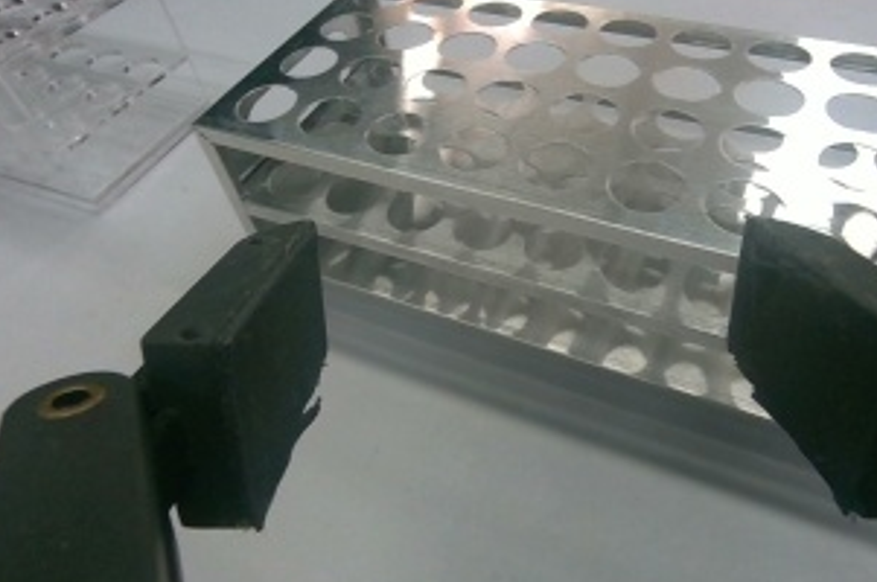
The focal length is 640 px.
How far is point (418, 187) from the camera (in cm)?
16.6
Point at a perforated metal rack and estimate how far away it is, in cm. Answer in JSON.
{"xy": [540, 146], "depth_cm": 16.7}
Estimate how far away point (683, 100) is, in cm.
17.6
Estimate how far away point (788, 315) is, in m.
0.09
